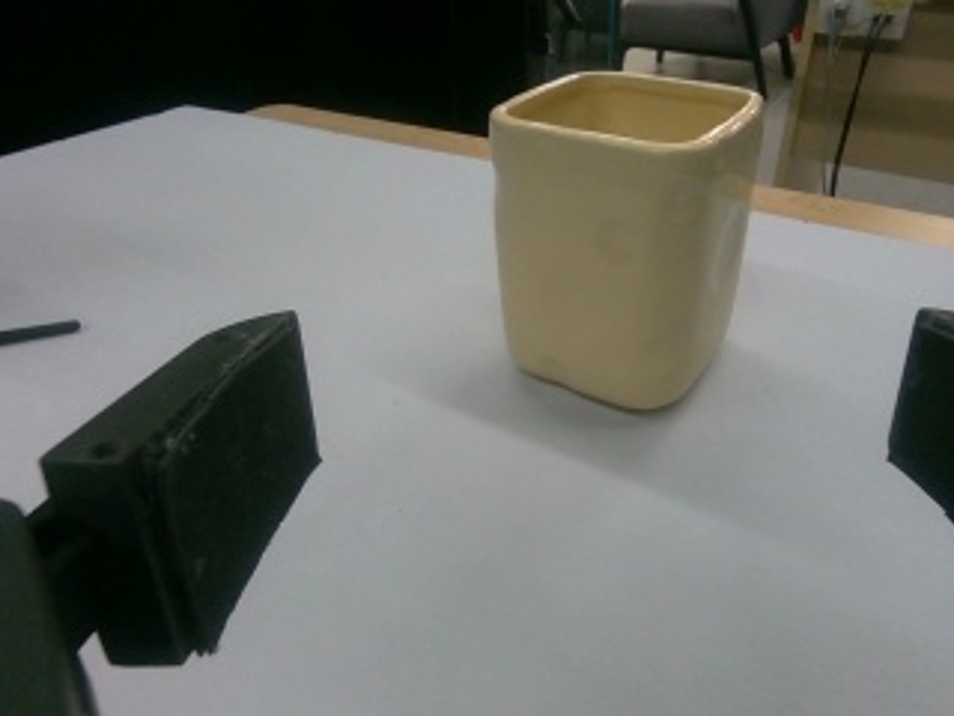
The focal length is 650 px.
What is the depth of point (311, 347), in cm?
30.7
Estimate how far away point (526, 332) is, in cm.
26.5
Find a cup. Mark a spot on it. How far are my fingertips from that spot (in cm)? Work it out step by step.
Where the fingertips would meet: pixel (607, 395), depth ~ 11.2 cm
Cup: pixel (624, 150), depth ~ 19.9 cm
Forward = object depth - fingertip depth = 19.9 - 11.2 = 8.7 cm
Right of the fingertips ~ 1.2 cm
Down from the fingertips ~ -7.0 cm
Straight-line distance = sqrt(forward**2 + right**2 + down**2) = sqrt(8.7**2 + 1.2**2 + (-7.0)**2) = 11.2 cm
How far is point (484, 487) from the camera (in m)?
0.23
